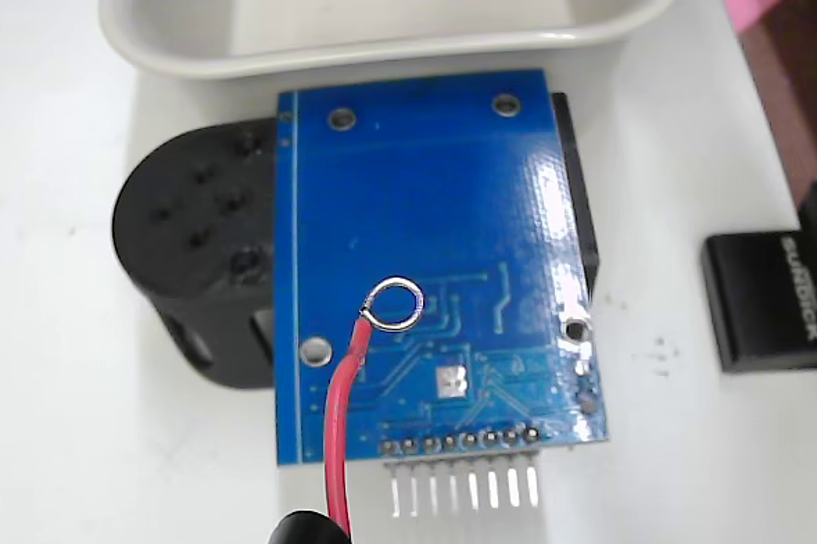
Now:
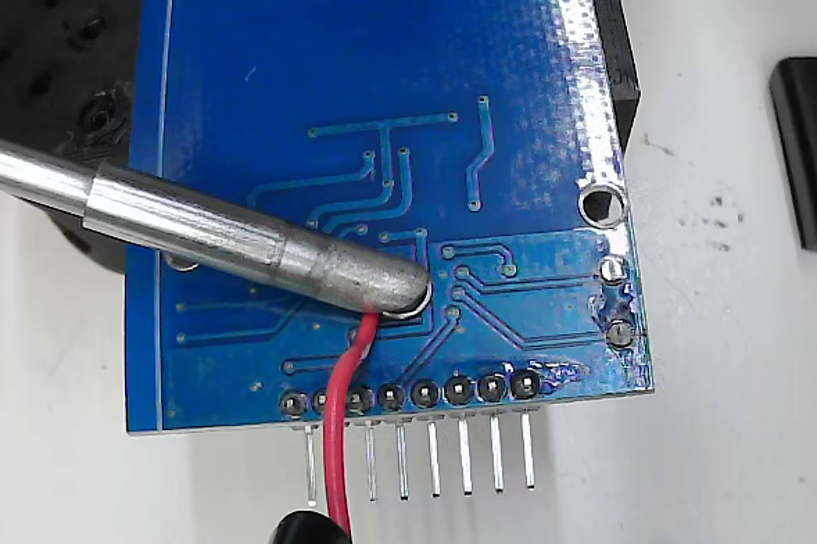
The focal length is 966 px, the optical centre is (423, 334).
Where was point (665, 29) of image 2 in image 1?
[625, 217]
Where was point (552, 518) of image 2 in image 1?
out of view
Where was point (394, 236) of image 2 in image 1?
[450, 348]
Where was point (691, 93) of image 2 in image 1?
[642, 264]
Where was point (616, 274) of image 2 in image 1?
[585, 371]
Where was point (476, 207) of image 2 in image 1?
[500, 331]
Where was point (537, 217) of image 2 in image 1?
[536, 337]
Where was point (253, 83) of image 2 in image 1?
[356, 250]
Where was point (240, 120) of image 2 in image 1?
[349, 273]
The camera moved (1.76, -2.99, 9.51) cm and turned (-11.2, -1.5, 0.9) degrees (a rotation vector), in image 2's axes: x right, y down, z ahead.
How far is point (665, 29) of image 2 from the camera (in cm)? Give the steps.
Match in image 1: (625, 217)
Lens distortion: too large to triangulate
Depth by eye ≈ 24.4 cm
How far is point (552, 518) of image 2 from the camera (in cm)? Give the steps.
Match in image 1: out of view, so can't triangulate
Depth by eye ≈ 21.9 cm
